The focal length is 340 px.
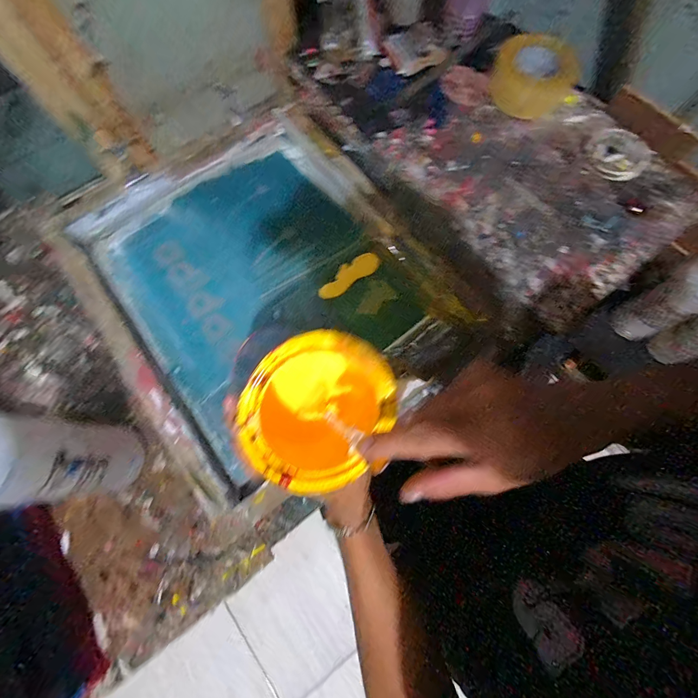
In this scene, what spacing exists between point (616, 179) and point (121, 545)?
3.051ft

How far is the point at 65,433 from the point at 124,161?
527mm

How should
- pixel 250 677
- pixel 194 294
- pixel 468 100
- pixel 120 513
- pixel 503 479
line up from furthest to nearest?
pixel 250 677 → pixel 468 100 → pixel 194 294 → pixel 120 513 → pixel 503 479

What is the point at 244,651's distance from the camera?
2.881ft

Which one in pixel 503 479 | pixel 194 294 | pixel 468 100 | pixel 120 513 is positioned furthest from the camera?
pixel 468 100

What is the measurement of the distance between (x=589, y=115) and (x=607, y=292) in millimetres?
356

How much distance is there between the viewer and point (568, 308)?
0.523m

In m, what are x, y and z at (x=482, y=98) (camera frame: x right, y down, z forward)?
(0.247, -0.462, 0.636)

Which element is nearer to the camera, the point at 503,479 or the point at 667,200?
the point at 503,479

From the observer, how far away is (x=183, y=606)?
42.1 cm

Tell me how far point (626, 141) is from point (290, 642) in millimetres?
1323

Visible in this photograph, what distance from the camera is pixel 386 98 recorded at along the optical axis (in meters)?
0.622

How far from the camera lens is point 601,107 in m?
0.631

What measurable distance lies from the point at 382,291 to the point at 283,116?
0.351 m

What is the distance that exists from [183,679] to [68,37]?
129.2 cm

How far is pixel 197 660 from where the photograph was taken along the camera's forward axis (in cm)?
85.7

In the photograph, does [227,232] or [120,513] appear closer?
[120,513]

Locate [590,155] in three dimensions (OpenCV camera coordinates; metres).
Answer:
(0.423, -0.338, 0.601)

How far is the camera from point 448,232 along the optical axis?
1.824 feet

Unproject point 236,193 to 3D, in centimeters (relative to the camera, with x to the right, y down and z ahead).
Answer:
(-19.4, -26.7, 59.2)

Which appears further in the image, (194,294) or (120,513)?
(194,294)

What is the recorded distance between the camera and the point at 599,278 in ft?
1.768

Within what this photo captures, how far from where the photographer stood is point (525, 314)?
0.523 m
